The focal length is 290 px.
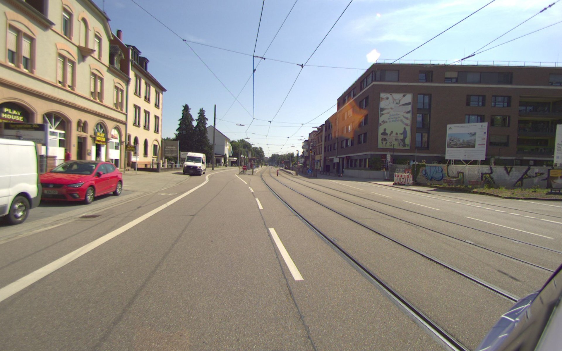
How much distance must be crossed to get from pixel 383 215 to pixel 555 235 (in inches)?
158

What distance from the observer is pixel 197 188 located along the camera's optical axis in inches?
662

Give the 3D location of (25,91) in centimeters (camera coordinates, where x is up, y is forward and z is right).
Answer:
(449, 1679, -1452)

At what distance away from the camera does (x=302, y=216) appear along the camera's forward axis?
8.53 m

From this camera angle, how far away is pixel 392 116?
4511cm

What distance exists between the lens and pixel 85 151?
76.0 feet

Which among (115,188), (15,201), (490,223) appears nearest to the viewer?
(15,201)

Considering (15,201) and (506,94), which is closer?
(15,201)

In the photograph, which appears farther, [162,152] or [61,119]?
[162,152]

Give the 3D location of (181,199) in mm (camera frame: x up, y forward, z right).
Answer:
(-1059, 11766, -3886)

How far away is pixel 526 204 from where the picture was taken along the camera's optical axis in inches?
577

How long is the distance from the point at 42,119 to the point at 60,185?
40.9 feet

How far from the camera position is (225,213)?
8.52 metres

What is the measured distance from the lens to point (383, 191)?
18.8 metres

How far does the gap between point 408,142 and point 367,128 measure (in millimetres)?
6670

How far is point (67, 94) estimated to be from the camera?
806 inches

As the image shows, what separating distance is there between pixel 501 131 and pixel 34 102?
55412mm

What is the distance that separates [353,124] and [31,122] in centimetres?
5041

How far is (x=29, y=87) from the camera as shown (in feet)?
55.0

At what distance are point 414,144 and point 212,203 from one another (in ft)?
135

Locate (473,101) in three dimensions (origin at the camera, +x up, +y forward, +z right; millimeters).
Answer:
(11856, 50834, 34370)

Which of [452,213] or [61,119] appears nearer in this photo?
[452,213]

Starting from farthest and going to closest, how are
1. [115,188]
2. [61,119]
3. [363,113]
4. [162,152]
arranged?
1. [363,113]
2. [162,152]
3. [61,119]
4. [115,188]
